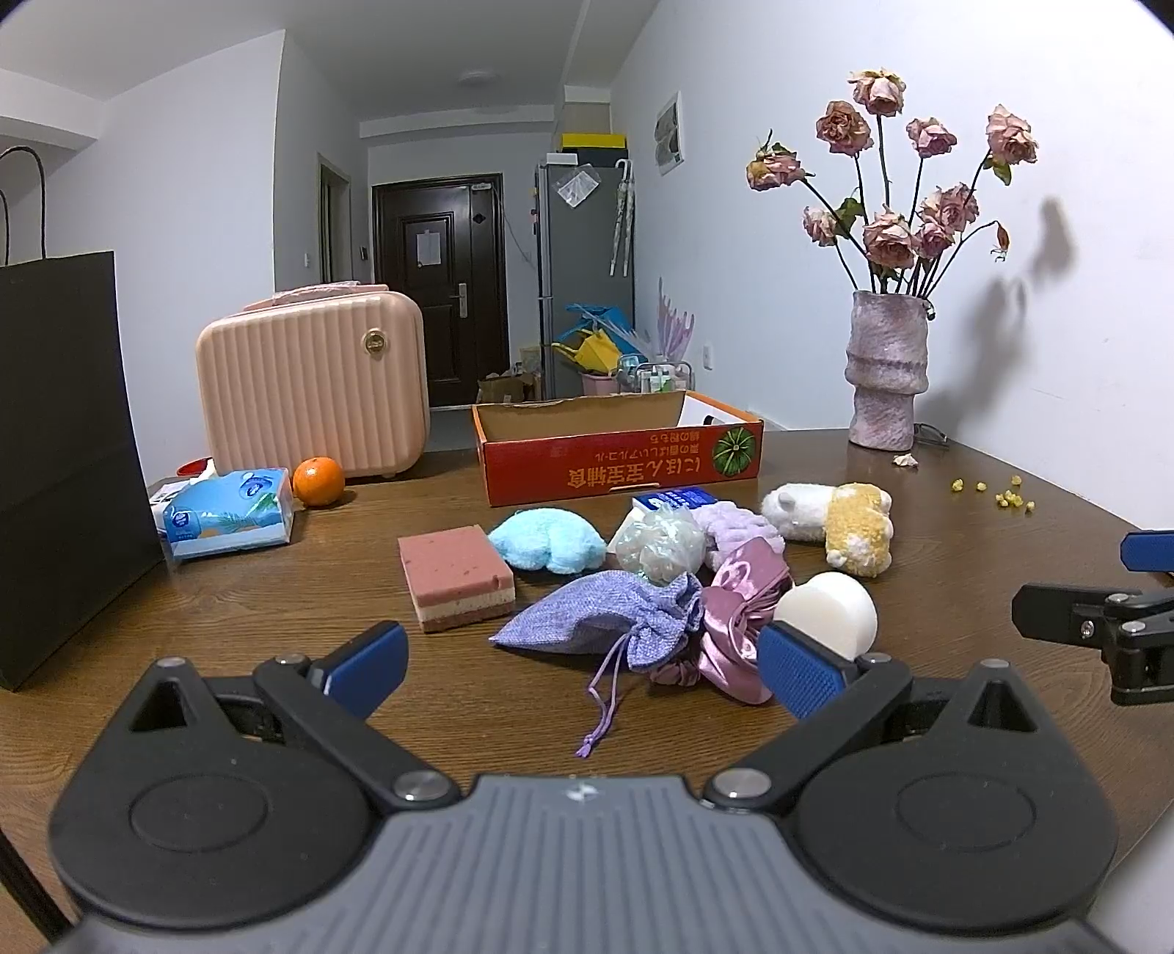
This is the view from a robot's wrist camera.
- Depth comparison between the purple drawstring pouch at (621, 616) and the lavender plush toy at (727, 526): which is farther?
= lavender plush toy
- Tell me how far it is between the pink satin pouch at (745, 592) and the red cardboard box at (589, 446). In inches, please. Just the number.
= 11.4
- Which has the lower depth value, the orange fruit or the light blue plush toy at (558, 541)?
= light blue plush toy
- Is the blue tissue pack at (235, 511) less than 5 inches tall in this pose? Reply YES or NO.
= YES
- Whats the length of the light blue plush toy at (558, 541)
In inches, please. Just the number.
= 3.7
